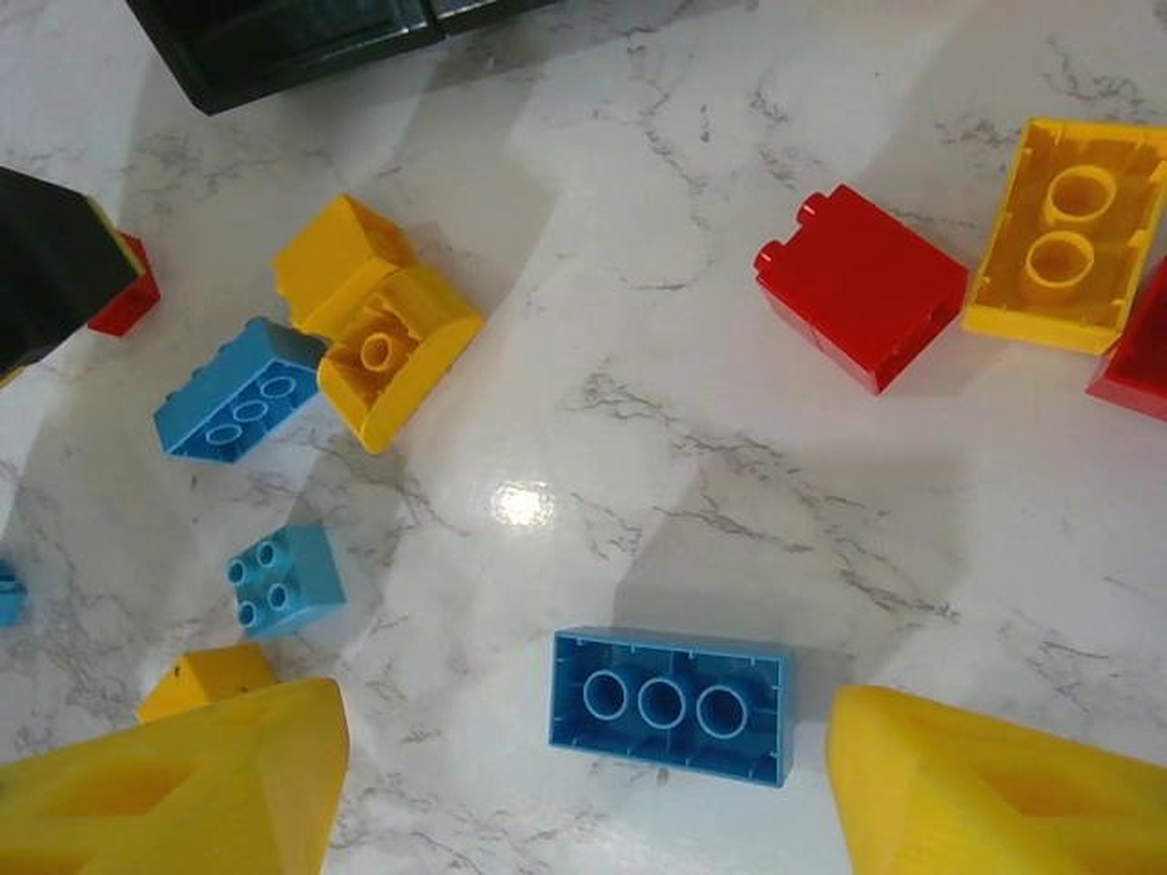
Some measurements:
Quick one: depth of the yellow lego @ (x=1054, y=283)?
(1) 0.163 m
(2) 0.285 m
-> (1) 0.163 m
The blue lego @ (x=690, y=702) — how long is it?
(1) 0.044 m
(2) 0.064 m
-> (2) 0.064 m
Would you mind estimating how wide the red lego @ (x=861, y=283) is?
(1) 0.021 m
(2) 0.010 m
(3) 0.045 m
-> (3) 0.045 m
Would you say the blue lego @ (x=690, y=702) is wider than 0.02 m?
(1) Yes
(2) No
-> (1) Yes
From the camera, how far is the blue lego @ (x=690, y=702)?
(1) 0.186 m
(2) 0.326 m
-> (1) 0.186 m
